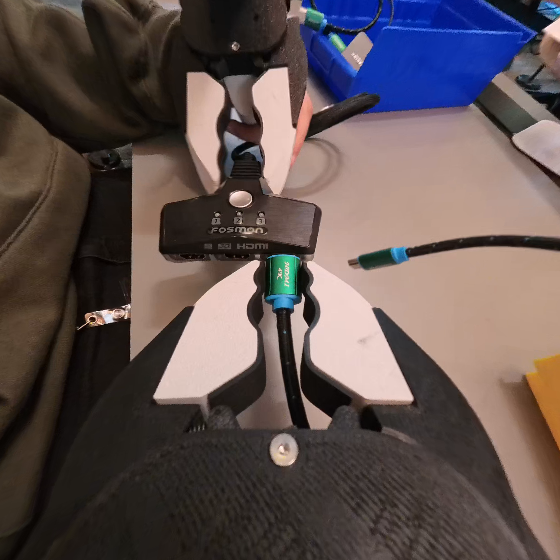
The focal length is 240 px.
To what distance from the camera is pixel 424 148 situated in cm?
36.1

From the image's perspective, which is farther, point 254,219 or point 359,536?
point 254,219

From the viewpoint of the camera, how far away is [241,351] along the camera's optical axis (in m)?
0.076

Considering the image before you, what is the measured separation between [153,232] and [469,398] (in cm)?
31.2

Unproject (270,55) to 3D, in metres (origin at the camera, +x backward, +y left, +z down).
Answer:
(-0.171, 0.007, -0.157)

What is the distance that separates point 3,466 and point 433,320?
0.333 m

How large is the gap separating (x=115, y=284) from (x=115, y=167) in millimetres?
670

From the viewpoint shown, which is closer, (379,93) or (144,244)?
(144,244)

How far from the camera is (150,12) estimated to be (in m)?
0.227

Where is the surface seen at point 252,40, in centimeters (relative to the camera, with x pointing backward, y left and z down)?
(-16.5, 1.9, -16.2)

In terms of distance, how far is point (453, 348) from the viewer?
21.7 cm

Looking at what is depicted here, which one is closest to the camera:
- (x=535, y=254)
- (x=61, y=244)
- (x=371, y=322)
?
(x=371, y=322)

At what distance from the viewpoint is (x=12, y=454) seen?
155mm

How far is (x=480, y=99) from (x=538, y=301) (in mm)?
439

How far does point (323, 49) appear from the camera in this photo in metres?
0.365

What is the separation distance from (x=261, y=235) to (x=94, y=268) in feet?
0.599

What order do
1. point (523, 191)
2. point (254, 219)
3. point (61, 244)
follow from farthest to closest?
1. point (523, 191)
2. point (61, 244)
3. point (254, 219)

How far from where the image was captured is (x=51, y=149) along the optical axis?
0.741 feet

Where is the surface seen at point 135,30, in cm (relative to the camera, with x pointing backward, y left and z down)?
(-22.6, 13.3, -22.9)

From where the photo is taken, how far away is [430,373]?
7.0cm

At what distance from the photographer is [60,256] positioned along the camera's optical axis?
192mm

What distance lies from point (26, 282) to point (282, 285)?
178mm

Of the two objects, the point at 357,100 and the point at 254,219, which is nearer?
the point at 254,219
